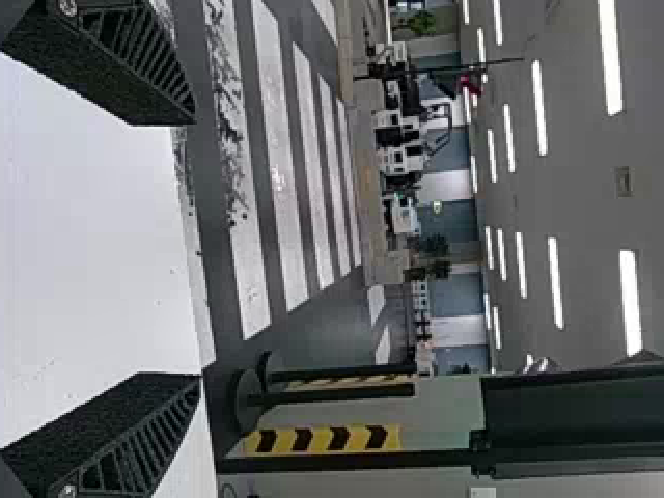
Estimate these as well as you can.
Input: distance pixel <573, 252> and pixel <339, 216>
Give it in m.
Output: roughly 2.76 m
Input: Is pixel <233, 144> at a shallower depth than pixel <339, 216>? (yes/no)
Output: Yes
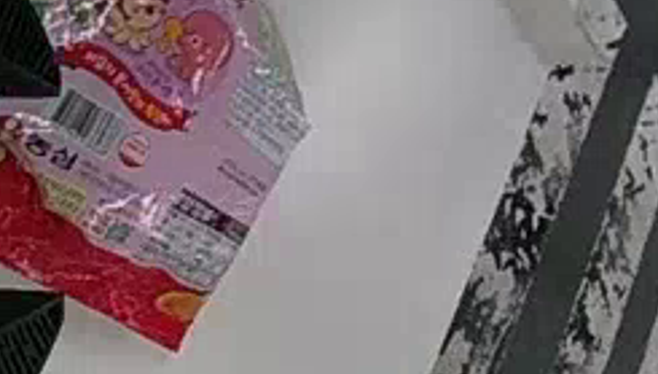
Input: distance pixel <656, 329> and pixel <216, 324>
Give it in m.
Output: roughly 2.91 m
Input: Is pixel <216, 324> at a shallower depth than pixel <355, 73>? (yes/no)
Output: Yes
